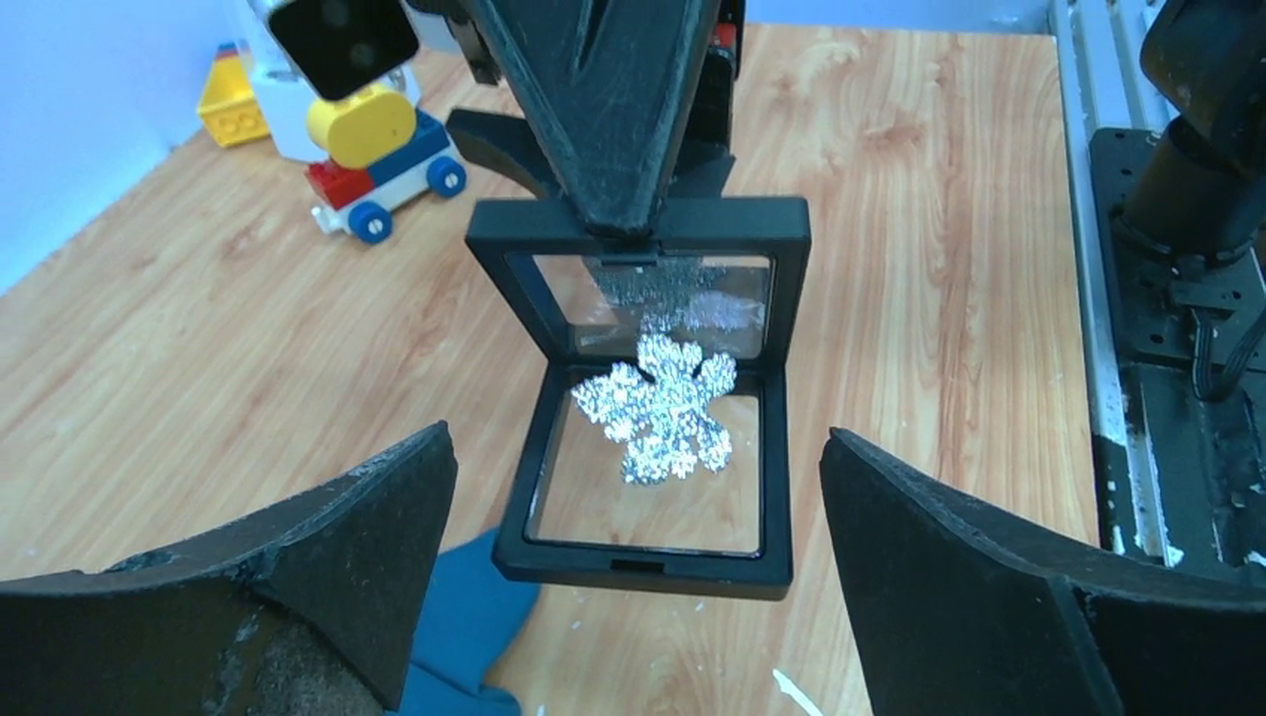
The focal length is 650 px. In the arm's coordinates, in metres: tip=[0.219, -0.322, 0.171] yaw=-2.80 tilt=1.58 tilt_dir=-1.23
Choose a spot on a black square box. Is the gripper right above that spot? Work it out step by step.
Black square box: at (723, 257)
Going straight down, the gripper lands at: (647, 470)
Offset right in the picture ≈ 0.023 m
Offset up in the picture ≈ 0.017 m
Picture right, in the arm's axes = (cos(yaw), sin(yaw)) = (cos(-2.80), sin(-2.80)) = (-0.942, -0.335)
Picture up, in the arm's axes = (-sin(yaw), cos(yaw)) = (0.335, -0.942)
Move = offset right · picture right + offset up · picture up = 0.023 · (-0.942, -0.335) + 0.017 · (0.335, -0.942) = (-0.016, -0.024) m
Target = tip + move = (0.219, -0.322) + (-0.016, -0.024) = (0.203, -0.346) m
Length of the move = √((-0.016)² + (-0.024)²) = 0.029 m
Lined up (within 0.02 m)? 0.029 ≥ 0.02, so no
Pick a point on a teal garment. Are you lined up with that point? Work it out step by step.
Teal garment: at (476, 607)
Going straight down, the gripper lands at: (647, 470)
Offset right in the picture ≈ -0.094 m
Offset up in the picture ≈ 0.014 m, ignoring height (the point only appears below the landing spot because of the viewpoint)
Picture right, in the arm's axes = (cos(yaw), sin(yaw)) = (cos(-2.80), sin(-2.80)) = (-0.942, -0.335)
Picture up, in the arm's axes = (-sin(yaw), cos(yaw)) = (0.335, -0.942)
Move = offset right · picture right + offset up · picture up = -0.094 · (-0.942, -0.335) + 0.014 · (0.335, -0.942) = (0.093, 0.018) m
Target = tip + move = (0.219, -0.322) + (0.093, 0.018) = (0.312, -0.304) m
Length of the move = √(0.093² + 0.018²) = 0.095 m
Lined up (within 0.02 m)? 0.095 ≥ 0.02, so no
